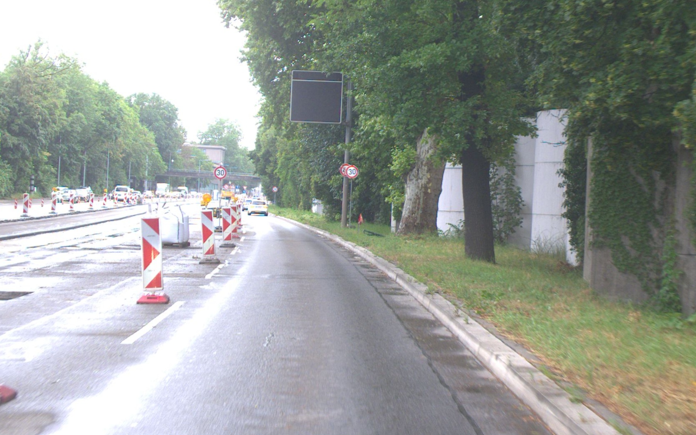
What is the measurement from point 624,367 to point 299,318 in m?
6.93

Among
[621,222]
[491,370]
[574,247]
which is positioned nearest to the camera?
[491,370]

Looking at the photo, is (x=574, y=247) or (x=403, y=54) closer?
(x=403, y=54)

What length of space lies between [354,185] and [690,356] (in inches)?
2446

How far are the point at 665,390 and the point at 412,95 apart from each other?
68.2ft

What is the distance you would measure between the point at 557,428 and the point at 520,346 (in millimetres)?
4017

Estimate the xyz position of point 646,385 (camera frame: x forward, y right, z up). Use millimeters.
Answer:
(10521, 2217, -1233)

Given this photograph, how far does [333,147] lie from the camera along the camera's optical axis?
240 feet

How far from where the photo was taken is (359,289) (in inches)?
923

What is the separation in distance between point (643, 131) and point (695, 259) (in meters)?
2.75

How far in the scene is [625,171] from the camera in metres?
25.2

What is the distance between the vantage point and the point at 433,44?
31.4 metres

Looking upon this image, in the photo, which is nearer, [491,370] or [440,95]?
[491,370]

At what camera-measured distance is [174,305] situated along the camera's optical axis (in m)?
19.8

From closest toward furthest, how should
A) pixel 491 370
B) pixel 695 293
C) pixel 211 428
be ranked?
pixel 211 428 < pixel 491 370 < pixel 695 293

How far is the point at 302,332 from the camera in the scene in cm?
1593

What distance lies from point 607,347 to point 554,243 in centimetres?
2439

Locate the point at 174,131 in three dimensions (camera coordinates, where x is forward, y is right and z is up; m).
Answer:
(20.65, -2.53, 1.25)

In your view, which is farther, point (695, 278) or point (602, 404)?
point (695, 278)

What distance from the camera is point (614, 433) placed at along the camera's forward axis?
844 cm

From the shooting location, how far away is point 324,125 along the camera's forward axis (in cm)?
7379

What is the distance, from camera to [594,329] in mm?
15147

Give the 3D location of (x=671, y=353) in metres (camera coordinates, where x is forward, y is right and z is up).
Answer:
(12.25, 2.79, -1.17)
